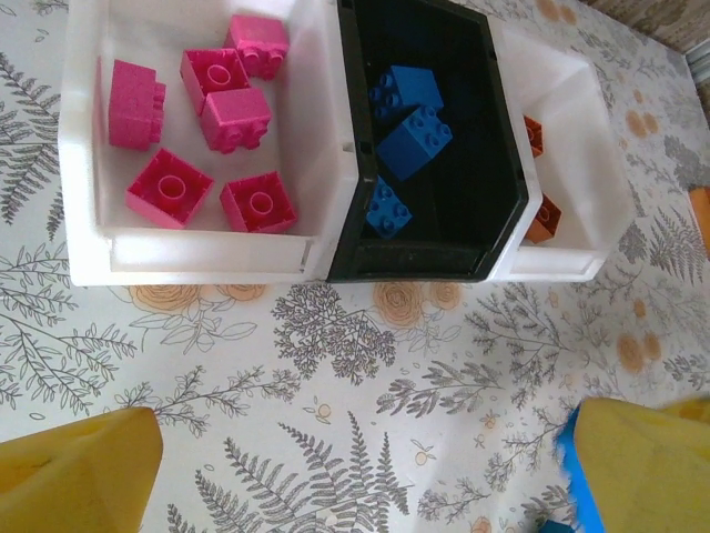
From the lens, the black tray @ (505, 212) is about 27.1 cm away.
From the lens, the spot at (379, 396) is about 27.1 cm away.
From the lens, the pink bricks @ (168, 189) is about 22.2 cm away.
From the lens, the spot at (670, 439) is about 7.1 cm away.
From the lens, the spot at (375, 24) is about 28.6 cm away.
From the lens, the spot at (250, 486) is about 22.3 cm away.
